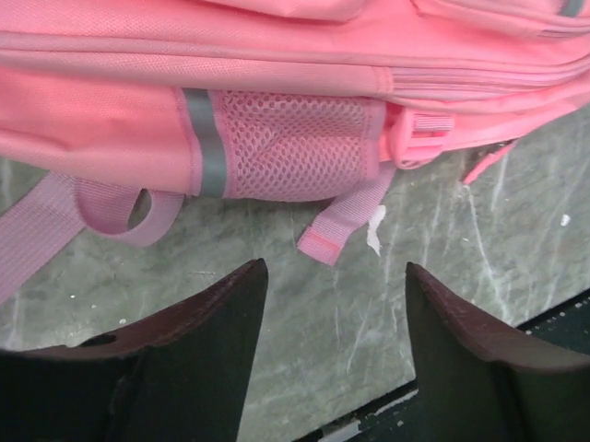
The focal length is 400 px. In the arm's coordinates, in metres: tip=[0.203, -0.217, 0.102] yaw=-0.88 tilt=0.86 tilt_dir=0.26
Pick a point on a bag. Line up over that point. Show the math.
Bag: pixel (272, 100)
Where the gripper would land: (272, 235)
Error right in the image ≈ -0.017 m
Error up in the image ≈ 0.064 m
Image right, in the arm's axes = (cos(yaw), sin(yaw)) = (cos(-0.88), sin(-0.88)) = (0.637, -0.771)
Image up, in the arm's axes = (-sin(yaw), cos(yaw)) = (0.771, 0.637)
Move = error right × image right + error up × image up = -0.017 × (0.637, -0.771) + 0.064 × (0.771, 0.637) = (0.039, 0.054) m
Goal = tip + move = (0.203, -0.217) + (0.039, 0.054) = (0.242, -0.163) m
Distance to move = √(0.039² + 0.054²) = 0.067 m
Lined up before moving (within 0.02 m)? 0.067 ≥ 0.02, so no
